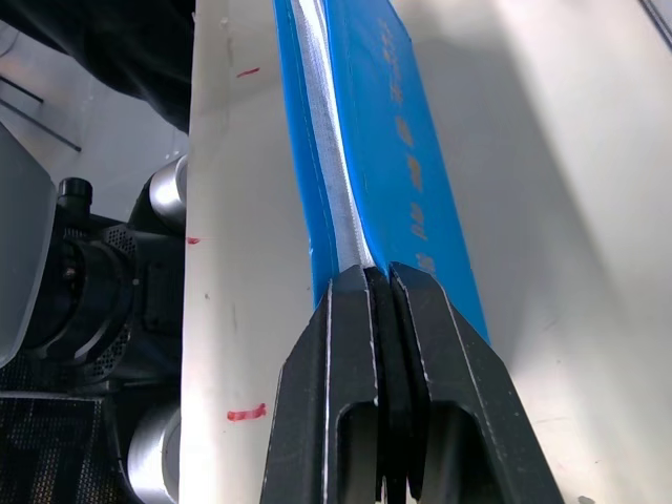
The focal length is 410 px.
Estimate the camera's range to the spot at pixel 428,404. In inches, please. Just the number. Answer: 2.2
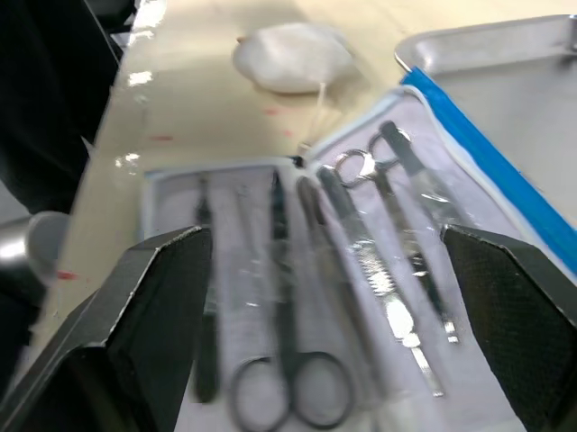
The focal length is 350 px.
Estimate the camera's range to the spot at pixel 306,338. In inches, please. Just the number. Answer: 5.5
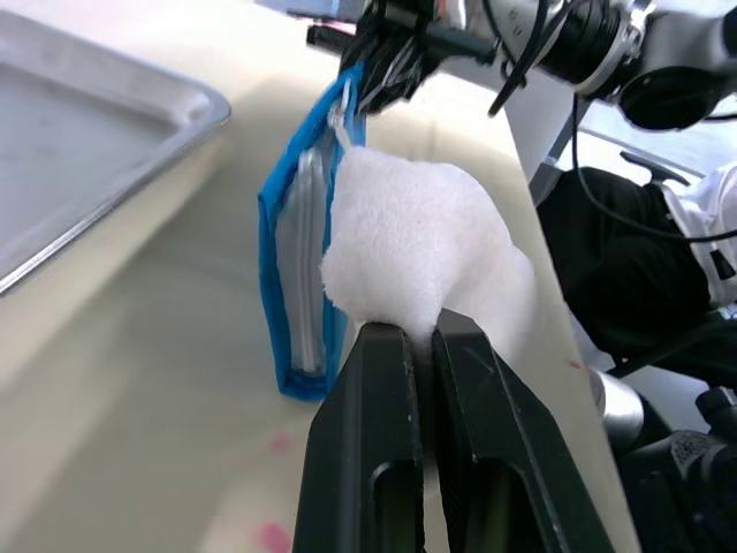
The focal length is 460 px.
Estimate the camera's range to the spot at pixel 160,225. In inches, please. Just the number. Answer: 8.6
